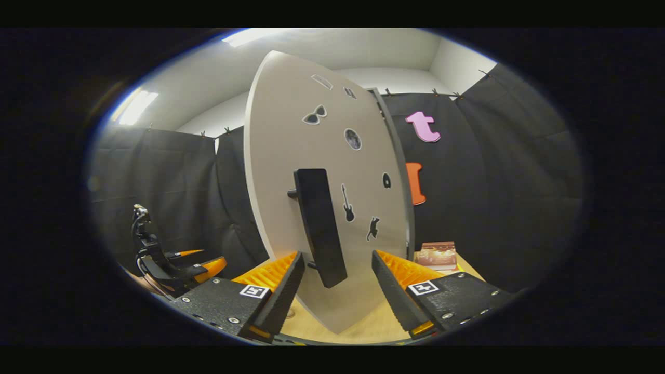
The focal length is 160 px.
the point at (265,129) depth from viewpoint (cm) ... 13.3
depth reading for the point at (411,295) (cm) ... 6.3
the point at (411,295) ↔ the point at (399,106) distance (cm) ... 121.3
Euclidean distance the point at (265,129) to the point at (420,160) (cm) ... 97.2
